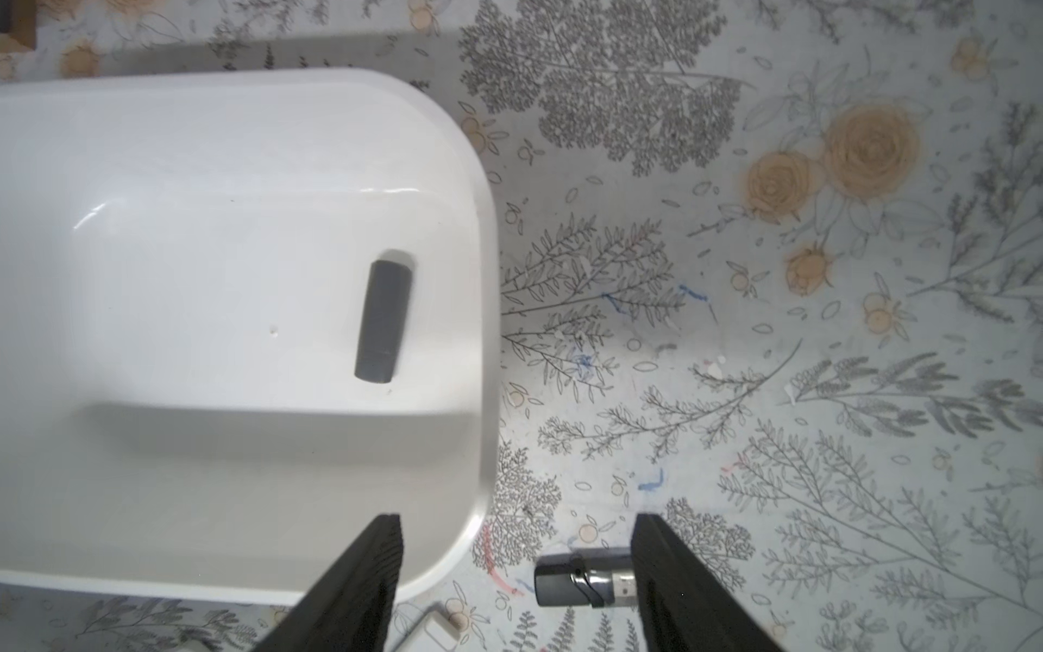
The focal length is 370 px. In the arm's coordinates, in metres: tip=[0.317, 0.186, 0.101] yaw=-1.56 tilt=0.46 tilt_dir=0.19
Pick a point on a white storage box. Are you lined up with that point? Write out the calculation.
White storage box: pixel (226, 186)
Spot straight below the gripper: (533, 432)
Error right in the image ≈ -0.154 m
Error up in the image ≈ 0.114 m
Image right, in the arm's axes = (cos(yaw), sin(yaw)) = (cos(-1.56), sin(-1.56)) = (0.011, -1.000)
Image up, in the arm's axes = (-sin(yaw), cos(yaw)) = (1.000, 0.011)
Move = error right · image right + error up · image up = -0.154 · (0.011, -1.000) + 0.114 · (1.000, 0.011) = (0.112, 0.155) m
Goal = tip + move = (0.317, 0.186) + (0.112, 0.155) = (0.429, 0.341) m
Distance to move = √(0.112² + 0.155²) = 0.191 m
Lined up (within 0.02 m)? 0.191 ≥ 0.02, so no
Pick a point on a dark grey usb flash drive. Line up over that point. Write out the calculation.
Dark grey usb flash drive: pixel (382, 321)
Spot straight below the gripper: (533, 432)
Error right in the image ≈ -0.071 m
Error up in the image ≈ 0.051 m
Image right, in the arm's axes = (cos(yaw), sin(yaw)) = (cos(-1.56), sin(-1.56)) = (0.011, -1.000)
Image up, in the arm's axes = (-sin(yaw), cos(yaw)) = (1.000, 0.011)
Move = error right · image right + error up · image up = -0.071 · (0.011, -1.000) + 0.051 · (1.000, 0.011) = (0.050, 0.072) m
Goal = tip + move = (0.317, 0.186) + (0.050, 0.072) = (0.367, 0.258) m
Distance to move = √(0.050² + 0.072²) = 0.088 m
Lined up to begin with (within 0.02 m)? 0.088 ≥ 0.02, so no
